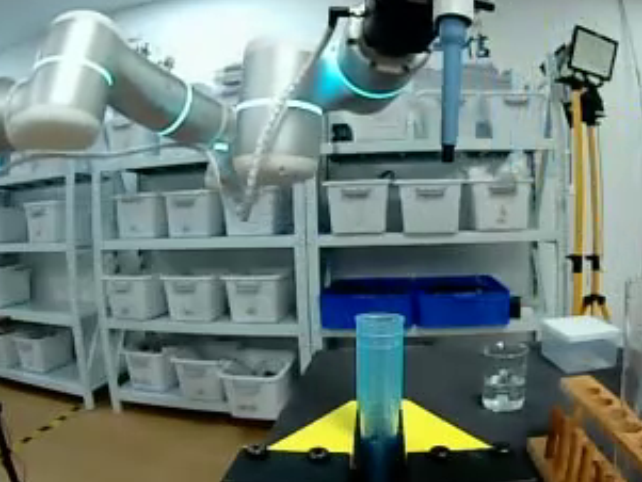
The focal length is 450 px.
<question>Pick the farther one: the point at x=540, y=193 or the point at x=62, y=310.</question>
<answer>point at x=62, y=310</answer>
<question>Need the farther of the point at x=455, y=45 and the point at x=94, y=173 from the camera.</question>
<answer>point at x=94, y=173</answer>
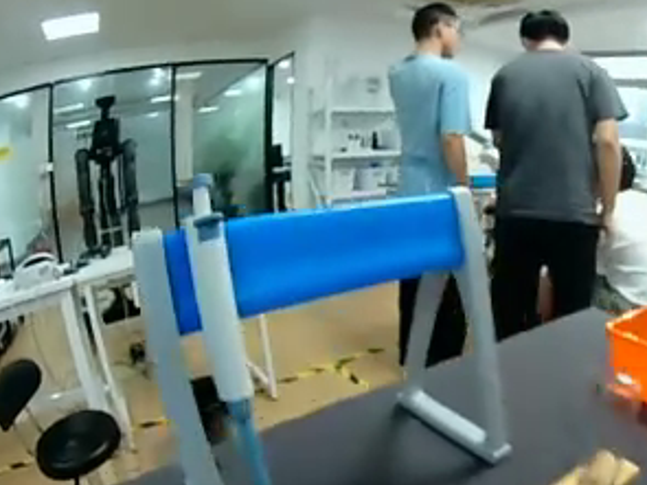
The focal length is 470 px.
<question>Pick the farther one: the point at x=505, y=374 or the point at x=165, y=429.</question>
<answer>point at x=165, y=429</answer>
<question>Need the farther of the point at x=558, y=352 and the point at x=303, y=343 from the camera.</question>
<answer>point at x=303, y=343</answer>
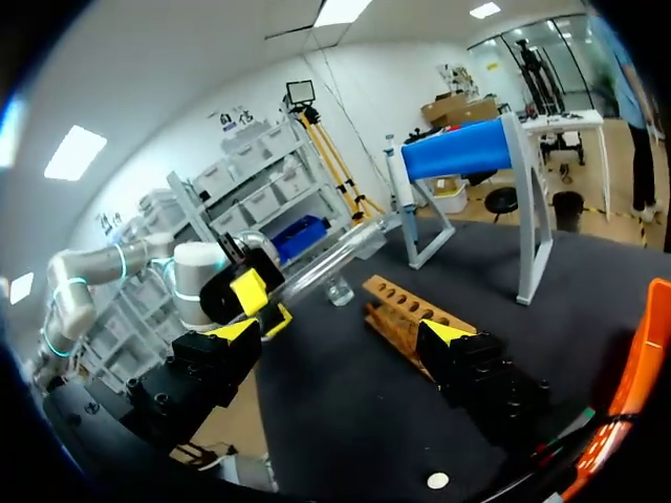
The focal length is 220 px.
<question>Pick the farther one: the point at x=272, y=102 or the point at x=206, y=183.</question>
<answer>point at x=272, y=102</answer>
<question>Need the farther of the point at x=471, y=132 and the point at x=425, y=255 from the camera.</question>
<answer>point at x=425, y=255</answer>
